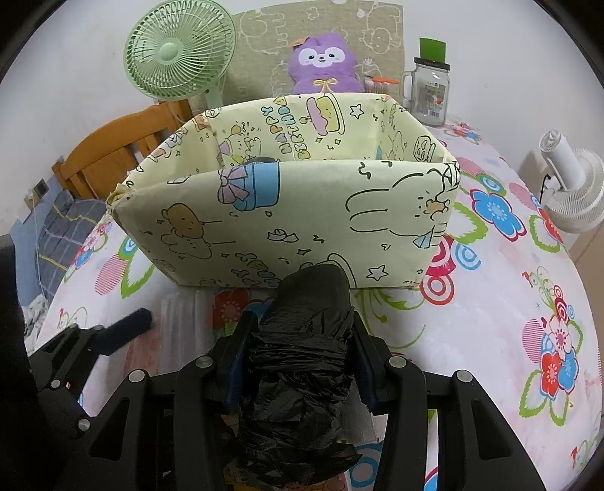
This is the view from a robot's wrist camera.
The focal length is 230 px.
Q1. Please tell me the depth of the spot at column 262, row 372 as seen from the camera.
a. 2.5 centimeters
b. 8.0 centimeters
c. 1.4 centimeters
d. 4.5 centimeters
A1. b

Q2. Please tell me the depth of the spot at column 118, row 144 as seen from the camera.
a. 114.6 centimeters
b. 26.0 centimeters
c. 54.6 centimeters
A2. c

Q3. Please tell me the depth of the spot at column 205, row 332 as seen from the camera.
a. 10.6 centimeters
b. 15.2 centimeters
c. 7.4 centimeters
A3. b

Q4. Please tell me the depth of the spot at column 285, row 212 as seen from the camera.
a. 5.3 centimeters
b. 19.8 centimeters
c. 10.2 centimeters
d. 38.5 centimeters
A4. c

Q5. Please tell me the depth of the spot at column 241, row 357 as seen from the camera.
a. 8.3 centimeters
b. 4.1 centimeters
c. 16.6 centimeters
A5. a

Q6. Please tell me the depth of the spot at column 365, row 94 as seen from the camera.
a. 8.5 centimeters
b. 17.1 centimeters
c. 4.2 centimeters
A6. b

